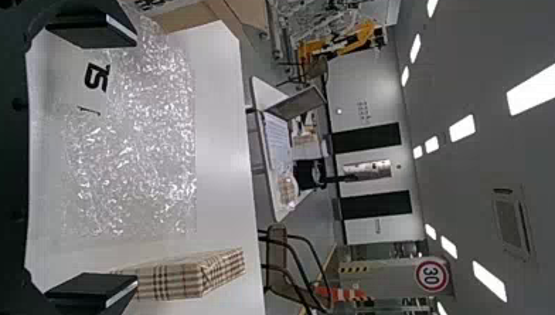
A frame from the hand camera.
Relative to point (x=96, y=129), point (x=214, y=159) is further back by 0.9 feet.
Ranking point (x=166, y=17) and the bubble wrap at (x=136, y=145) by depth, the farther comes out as point (x=166, y=17).
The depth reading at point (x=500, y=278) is 13.8 feet.
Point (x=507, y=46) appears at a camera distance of 10.6 feet.
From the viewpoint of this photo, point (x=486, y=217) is 14.5 feet away.
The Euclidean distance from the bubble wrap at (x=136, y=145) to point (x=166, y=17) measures 0.7 feet.
